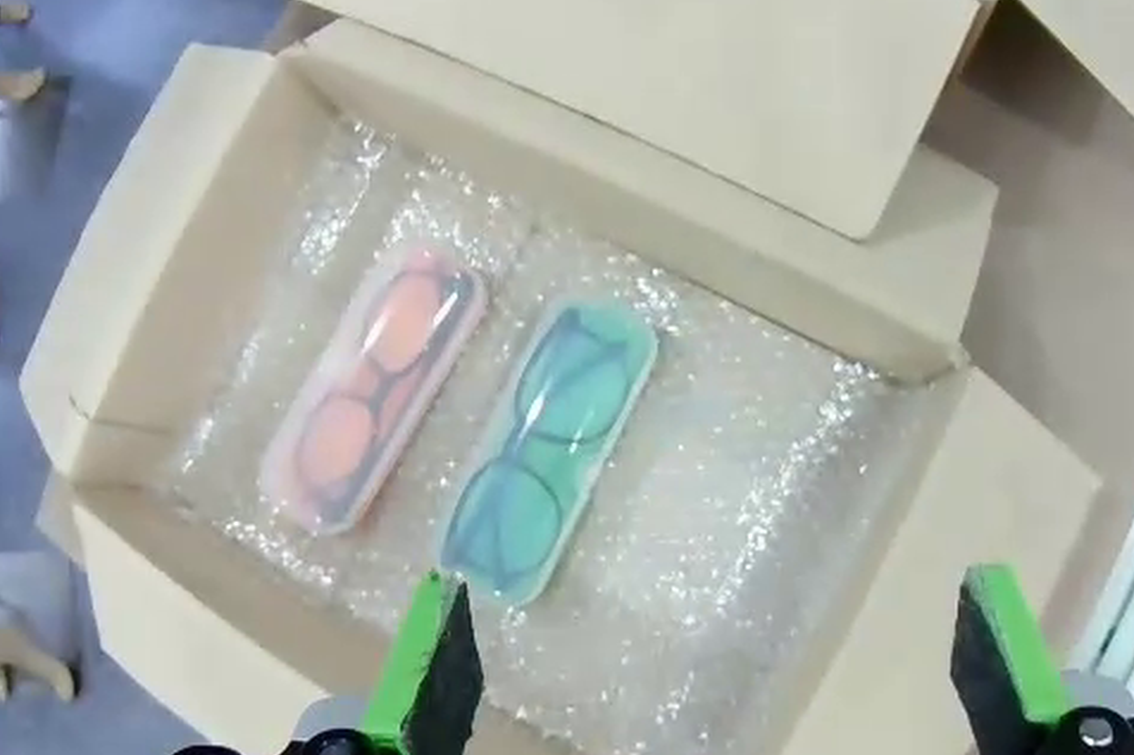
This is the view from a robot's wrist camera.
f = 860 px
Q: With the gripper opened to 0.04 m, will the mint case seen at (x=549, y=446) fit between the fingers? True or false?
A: False
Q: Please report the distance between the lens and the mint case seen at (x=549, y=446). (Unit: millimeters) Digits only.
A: 407
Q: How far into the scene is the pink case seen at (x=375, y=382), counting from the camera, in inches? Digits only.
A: 17.8
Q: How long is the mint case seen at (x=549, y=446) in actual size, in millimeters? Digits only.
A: 157
